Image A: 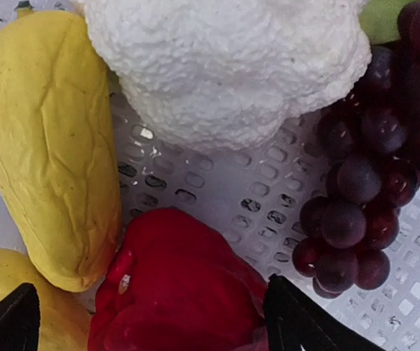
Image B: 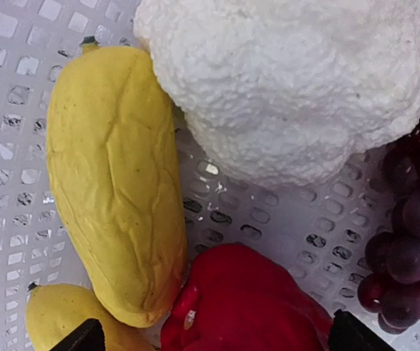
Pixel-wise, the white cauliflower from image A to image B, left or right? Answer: right
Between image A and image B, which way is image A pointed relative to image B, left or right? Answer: right
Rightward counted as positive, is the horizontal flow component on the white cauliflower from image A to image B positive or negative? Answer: positive
